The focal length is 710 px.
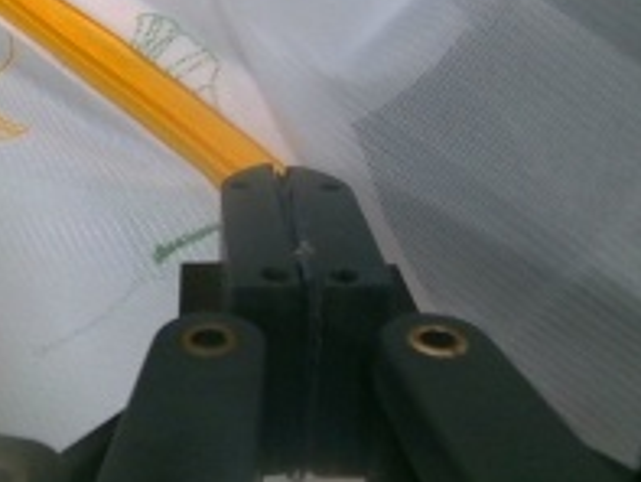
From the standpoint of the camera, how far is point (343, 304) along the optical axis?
7.8cm

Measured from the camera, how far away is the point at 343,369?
0.080 m

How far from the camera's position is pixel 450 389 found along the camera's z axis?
6.3 cm

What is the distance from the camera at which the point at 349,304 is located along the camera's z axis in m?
0.078

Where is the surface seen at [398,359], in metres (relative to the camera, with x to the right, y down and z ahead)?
(0.007, 0.011, 0.067)

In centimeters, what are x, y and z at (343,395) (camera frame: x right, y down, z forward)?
(0.2, 1.7, 8.0)

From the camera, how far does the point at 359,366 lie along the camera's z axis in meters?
0.080

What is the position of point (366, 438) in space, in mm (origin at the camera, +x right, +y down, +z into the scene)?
(4, 21, 79)

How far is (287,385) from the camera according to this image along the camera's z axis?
0.080 metres

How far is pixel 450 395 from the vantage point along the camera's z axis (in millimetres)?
63

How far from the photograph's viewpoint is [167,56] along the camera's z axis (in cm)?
14.0

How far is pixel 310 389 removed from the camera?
0.080 m
